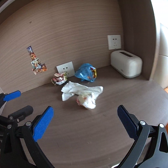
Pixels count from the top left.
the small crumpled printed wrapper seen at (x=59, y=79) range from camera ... 36.6 cm.
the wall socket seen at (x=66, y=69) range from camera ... 40.6 cm.
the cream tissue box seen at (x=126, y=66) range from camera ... 30.5 cm.
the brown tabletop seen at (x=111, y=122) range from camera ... 20.1 cm.
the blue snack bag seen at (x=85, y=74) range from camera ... 33.8 cm.
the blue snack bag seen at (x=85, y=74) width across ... 8.9 cm.
